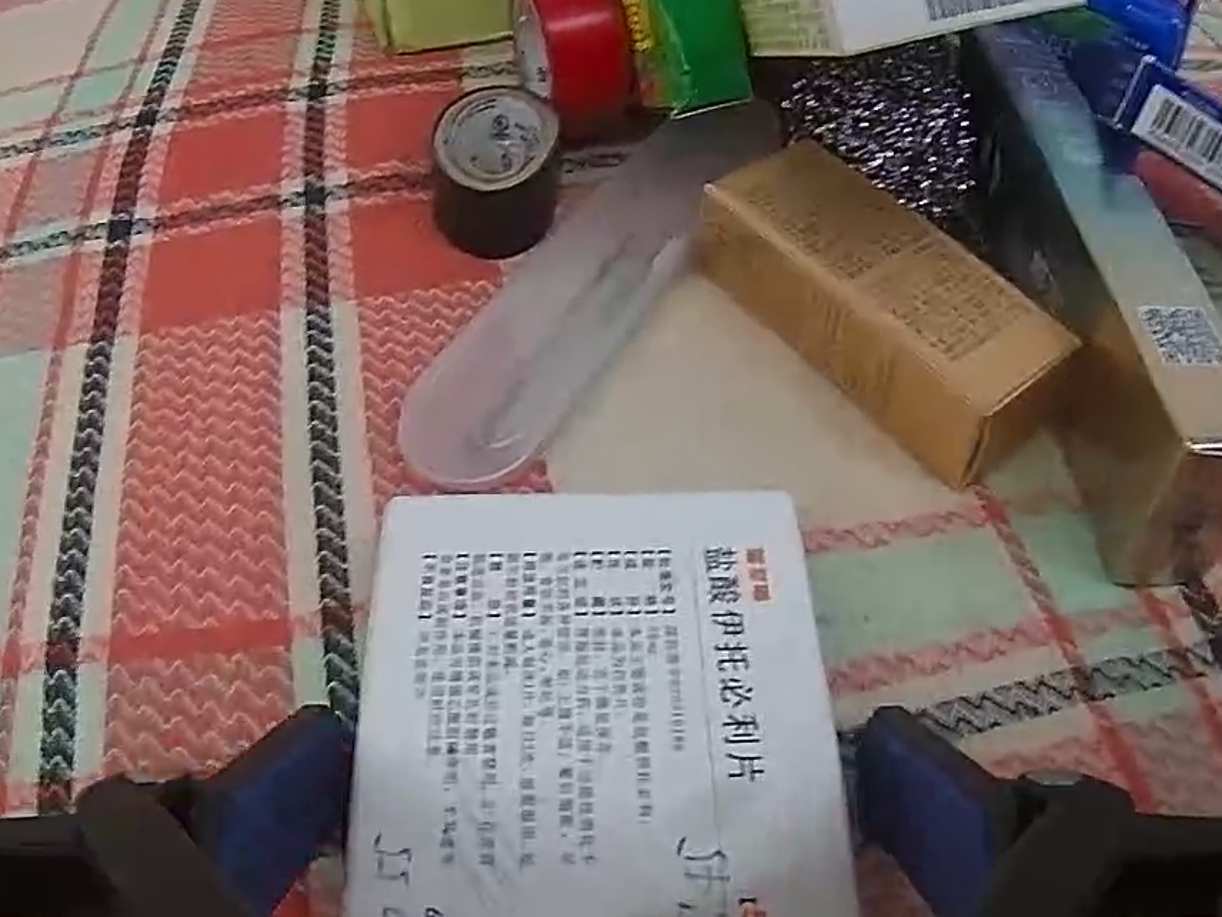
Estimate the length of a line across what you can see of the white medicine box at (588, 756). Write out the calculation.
Actual size ≈ 6.3 cm
Edge pixels: (356, 741), (841, 773)
Apparent size = √((841 − 356)² + (773 − 741)²) = 486 px
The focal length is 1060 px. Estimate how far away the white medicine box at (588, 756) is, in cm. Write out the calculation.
Distance = focal length × actual size / apparent size = 1060 × 6.3 / 486 = 13.7 cm
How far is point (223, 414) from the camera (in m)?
0.204
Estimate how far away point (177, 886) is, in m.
0.077
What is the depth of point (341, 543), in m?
0.185
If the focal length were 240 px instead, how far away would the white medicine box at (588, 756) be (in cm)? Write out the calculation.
Distance = focal length × actual size / apparent size = 240 × 6.3 / 486 = 3.1 cm
